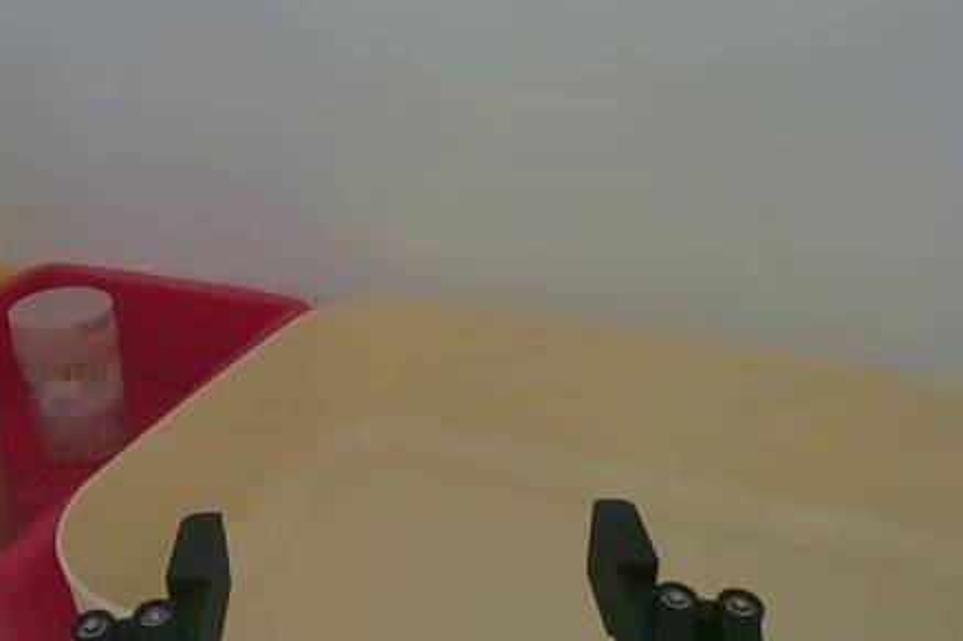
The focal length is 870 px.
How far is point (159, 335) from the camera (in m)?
0.500
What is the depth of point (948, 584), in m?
0.366
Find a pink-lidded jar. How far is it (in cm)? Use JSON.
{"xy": [65, 329], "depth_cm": 40.8}
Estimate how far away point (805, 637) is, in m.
0.341
